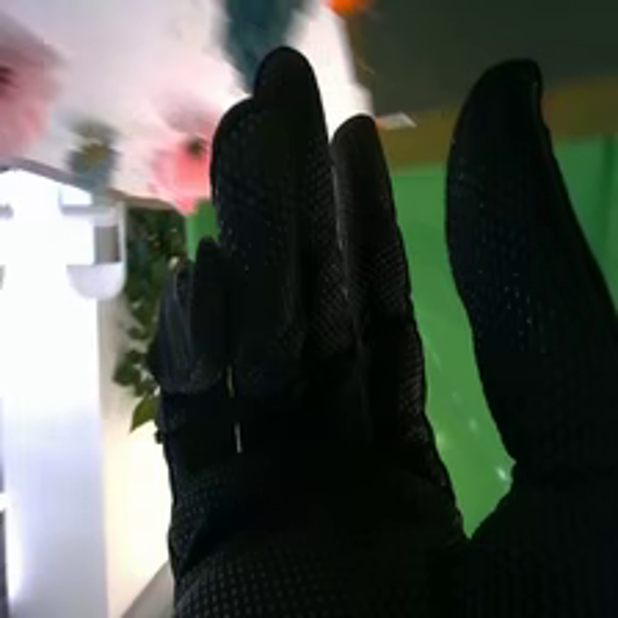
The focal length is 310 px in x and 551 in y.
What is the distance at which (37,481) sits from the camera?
267.9 cm

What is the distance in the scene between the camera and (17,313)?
2665 millimetres

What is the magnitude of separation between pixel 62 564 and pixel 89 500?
41.4 cm

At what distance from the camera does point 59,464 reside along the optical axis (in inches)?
104.27

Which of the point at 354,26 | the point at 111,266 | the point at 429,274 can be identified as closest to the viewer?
the point at 354,26

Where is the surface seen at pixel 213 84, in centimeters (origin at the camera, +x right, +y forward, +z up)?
(-6.7, 21.2, 8.5)

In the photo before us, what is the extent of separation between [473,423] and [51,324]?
3.193 metres

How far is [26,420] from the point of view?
268.4cm

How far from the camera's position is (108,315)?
271.7cm

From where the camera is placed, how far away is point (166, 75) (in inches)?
7.97

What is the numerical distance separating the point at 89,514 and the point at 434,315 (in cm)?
293.3

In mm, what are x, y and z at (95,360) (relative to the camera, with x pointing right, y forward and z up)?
(-1824, 2601, -253)

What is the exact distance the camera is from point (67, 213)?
248.3cm

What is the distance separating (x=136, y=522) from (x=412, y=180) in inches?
118.65

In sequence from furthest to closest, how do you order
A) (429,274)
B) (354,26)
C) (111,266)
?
(111,266) → (429,274) → (354,26)

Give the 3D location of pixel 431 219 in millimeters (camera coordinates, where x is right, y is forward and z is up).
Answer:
(434, 1125, 178)

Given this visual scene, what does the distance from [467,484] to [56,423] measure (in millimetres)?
3152

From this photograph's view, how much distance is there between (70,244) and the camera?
8.523 ft

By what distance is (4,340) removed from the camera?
2.690 metres

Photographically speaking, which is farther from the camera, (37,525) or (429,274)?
(37,525)

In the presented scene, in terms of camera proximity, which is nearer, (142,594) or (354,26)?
(354,26)

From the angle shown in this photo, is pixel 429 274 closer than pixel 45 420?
Yes

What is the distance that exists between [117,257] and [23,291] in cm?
86.3
